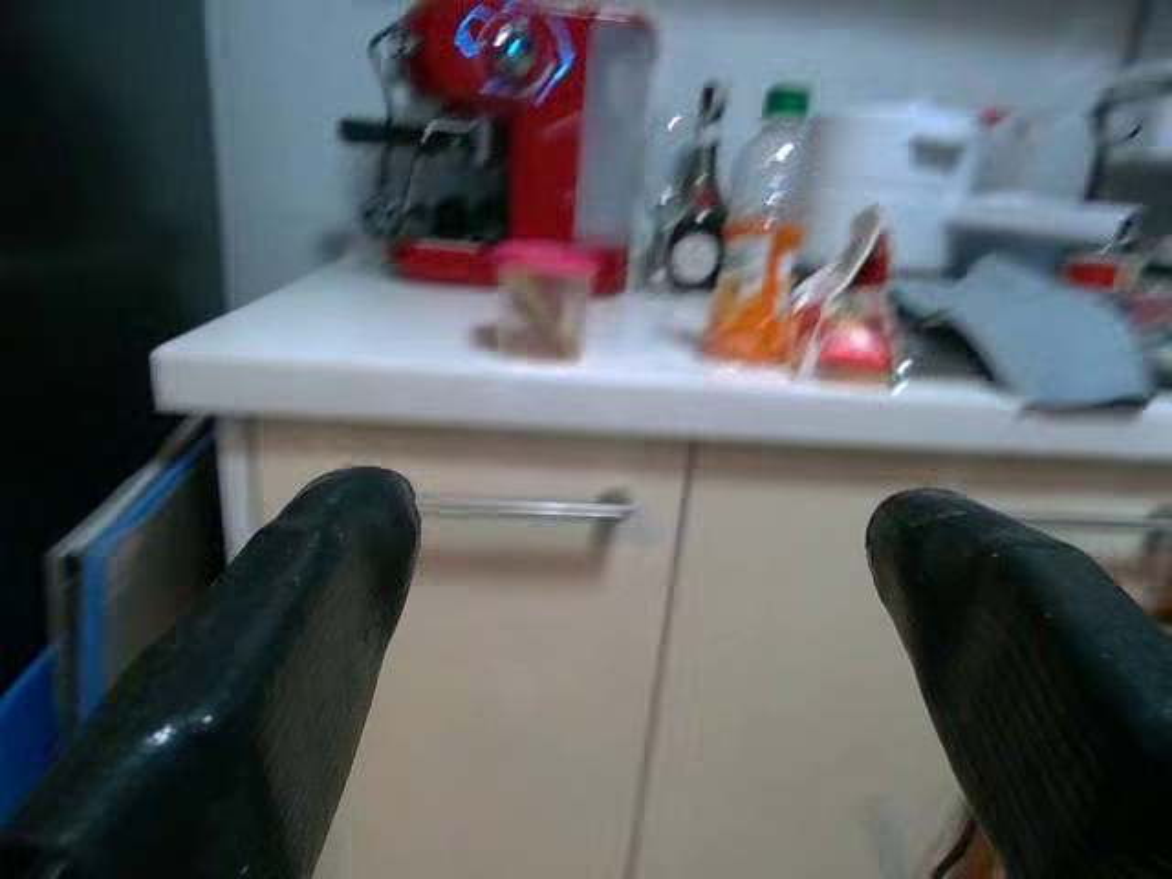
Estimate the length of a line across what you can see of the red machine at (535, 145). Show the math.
Real size ~ 32.1 cm
Edge pixels: (342, 127), (641, 156)
Apparent size = sqrt((641 - 342)**2 + (156 - 127)**2) = 300 px
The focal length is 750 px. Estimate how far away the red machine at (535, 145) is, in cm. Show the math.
Depth = focal length * real size / apparent size = 750 * 32.1 / 300 = 80.2 cm
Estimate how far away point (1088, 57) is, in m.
0.967
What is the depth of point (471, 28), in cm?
71.0
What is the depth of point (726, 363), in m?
0.537
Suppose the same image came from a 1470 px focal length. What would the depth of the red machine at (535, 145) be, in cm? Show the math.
Depth = focal length * real size / apparent size = 1470 * 32.1 / 300 = 157.3 cm
